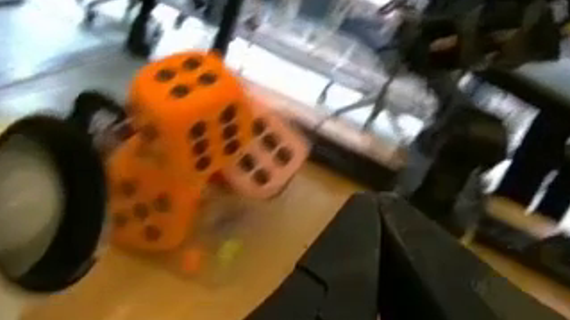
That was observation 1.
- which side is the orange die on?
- Left.
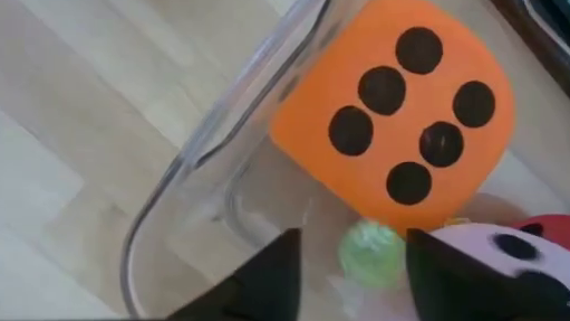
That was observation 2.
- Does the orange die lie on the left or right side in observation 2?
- Right.
